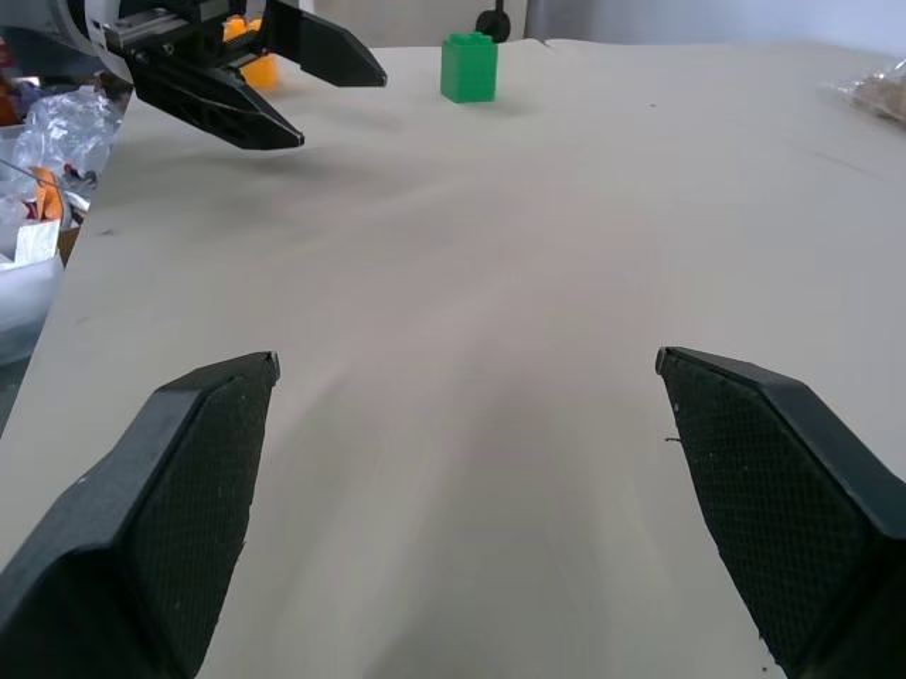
Grasp planning: width of the green cube?
38 millimeters
